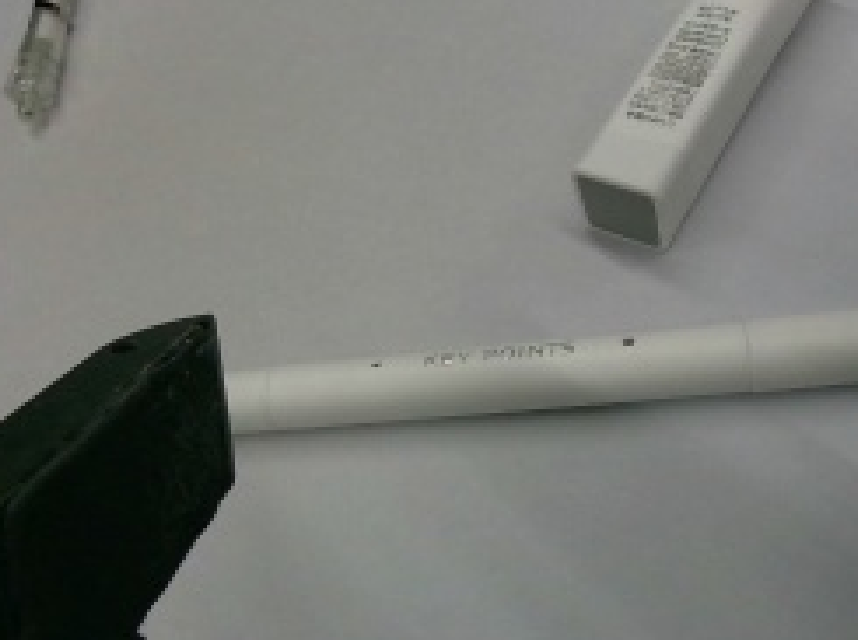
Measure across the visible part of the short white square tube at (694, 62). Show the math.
Physical span ≈ 2.2 cm
Edge pixels: (662, 43), (752, 97)
Span in the image = √((752 − 662)² + (97 − 43)²) = 105 px
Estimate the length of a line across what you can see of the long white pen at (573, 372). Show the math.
Physical span ≈ 1.1 cm
Edge pixels: (571, 345), (576, 408)
Span in the image = √((576 − 571)² + (408 − 345)²) = 63 px
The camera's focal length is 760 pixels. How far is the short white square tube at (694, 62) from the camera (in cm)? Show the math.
Distance = focal length × physical span / span in the image = 760 × 2.2 / 105 = 15.9 cm
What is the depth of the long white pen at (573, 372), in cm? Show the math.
Distance = focal length × physical span / span in the image = 760 × 1.1 / 63 = 13.3 cm
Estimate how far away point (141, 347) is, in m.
0.080
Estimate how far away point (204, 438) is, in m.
0.084
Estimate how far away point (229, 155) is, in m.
0.209
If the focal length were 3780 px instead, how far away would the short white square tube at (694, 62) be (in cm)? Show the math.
Distance = focal length × physical span / span in the image = 3780 × 2.2 / 105 = 79.2 cm
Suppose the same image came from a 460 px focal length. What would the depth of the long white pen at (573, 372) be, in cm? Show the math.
Distance = focal length × physical span / span in the image = 460 × 1.1 / 63 = 8.0 cm
